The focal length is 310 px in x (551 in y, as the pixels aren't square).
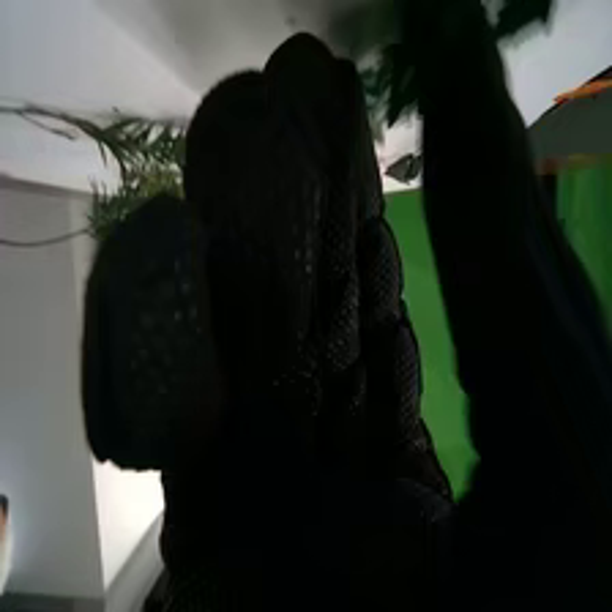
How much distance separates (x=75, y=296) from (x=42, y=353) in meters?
0.398

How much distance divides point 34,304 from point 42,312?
7.4 centimetres

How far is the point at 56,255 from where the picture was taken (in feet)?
8.200

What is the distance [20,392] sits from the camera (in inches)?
101.04

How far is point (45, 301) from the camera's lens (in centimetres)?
252.0

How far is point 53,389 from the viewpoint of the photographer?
2.560 m

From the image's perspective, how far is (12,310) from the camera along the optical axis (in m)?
2.523

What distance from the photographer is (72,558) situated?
263.7 cm

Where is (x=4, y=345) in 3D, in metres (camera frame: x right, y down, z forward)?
(-2.528, 0.195, 2.542)

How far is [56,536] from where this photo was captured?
2.632 meters

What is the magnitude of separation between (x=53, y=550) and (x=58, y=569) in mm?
105

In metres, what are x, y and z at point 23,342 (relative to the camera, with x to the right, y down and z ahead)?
(-2.372, 0.183, 2.540)

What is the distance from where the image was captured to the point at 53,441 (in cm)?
258.4

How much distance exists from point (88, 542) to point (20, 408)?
849 millimetres

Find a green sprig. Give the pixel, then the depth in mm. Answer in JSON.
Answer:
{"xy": [137, 143], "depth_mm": 132}
